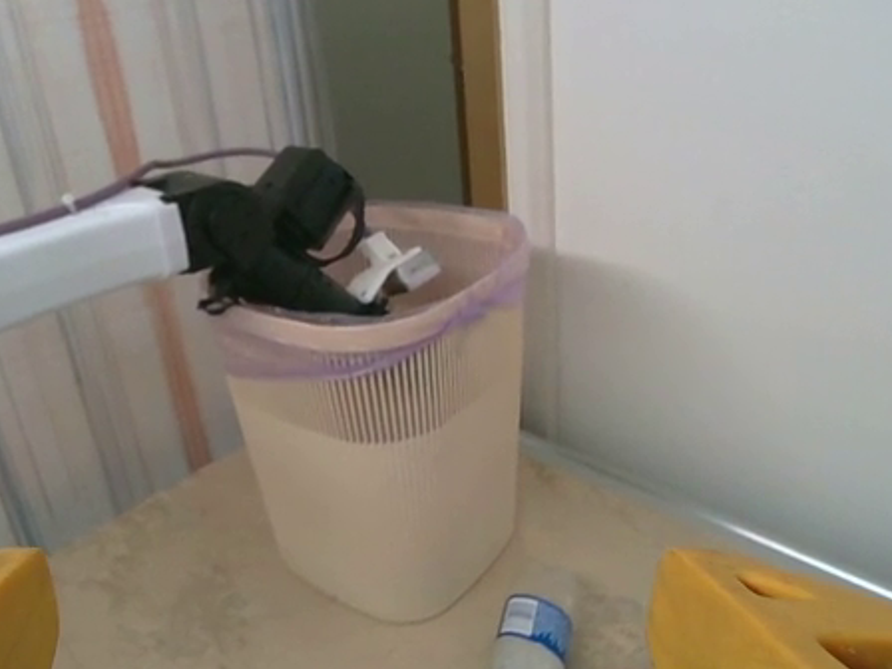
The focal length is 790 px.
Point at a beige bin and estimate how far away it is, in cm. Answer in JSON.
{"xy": [379, 425], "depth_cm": 58.5}
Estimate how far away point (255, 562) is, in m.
0.778
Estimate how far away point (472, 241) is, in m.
0.729
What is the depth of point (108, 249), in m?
0.497
